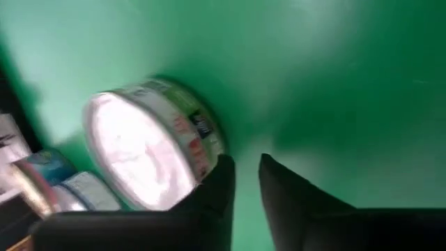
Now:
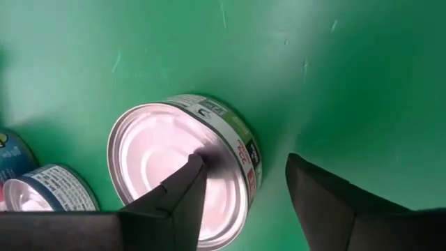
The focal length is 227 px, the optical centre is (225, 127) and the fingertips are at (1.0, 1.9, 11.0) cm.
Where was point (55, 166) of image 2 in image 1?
[83, 172]
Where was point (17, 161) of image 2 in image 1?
[60, 171]
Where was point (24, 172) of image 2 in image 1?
[64, 179]
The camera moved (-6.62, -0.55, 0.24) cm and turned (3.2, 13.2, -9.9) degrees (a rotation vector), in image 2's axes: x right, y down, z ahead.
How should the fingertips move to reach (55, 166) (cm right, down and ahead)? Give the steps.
In image 1: (83, 172)
Lens distortion: small
Corrected for the turn = (83, 172) rotated by (-3.2, -13.2, 9.9) degrees = (-15, 160)
Disparity in x = -15 − 55 = -70 px
Pixels from centre = -15 − 225 = -240 px
Depth = (focal length × move right − pixels from centre × move ahead) ÷ disparity = (227 × (-6.62) − (-240) × 0.24) ÷ (-70) = (-1502.74 − (-57.6)) ÷ (-70) = -1445.14 ÷ (-70) = 20.6 cm
Right of the camera ≈ -15.7 cm
Down from the camera ≈ 3.5 cm
Offset = (right, down, depth) − fingertips = (-15.7, 3.5, 20.6) − (1.0, 1.9, 11.0) = (-16.7, 1.6, 9.6) cm
Would closing now pinch that exact spot? no
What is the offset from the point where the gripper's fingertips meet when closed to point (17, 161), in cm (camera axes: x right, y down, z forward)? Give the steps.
In image 1: (60, 171)
Lens distortion: small
Corrected for the turn = (60, 171) rotated by (-3.2, -13.2, 9.9) degrees = (-49, 155)
Disparity in x = -49 − 17 = -66 px
Pixels from centre = -49 − 225 = -274 px
Depth = (focal length × move right − pixels from centre × move ahead) ÷ disparity = (227 × (-6.62) − (-274) × 0.24) ÷ (-66) = (-1502.74 − (-65.76)) ÷ (-66) = -1436.98 ÷ (-66) = 21.8 cm
Right of the camera ≈ -20.3 cm
Down from the camera ≈ 3.3 cm
Offset = (right, down, depth) − fingertips = (-20.3, 3.3, 21.8) − (1.0, 1.9, 11.0) = (-21.3, 1.4, 10.8) cm
Would closing now pinch that exact spot? no
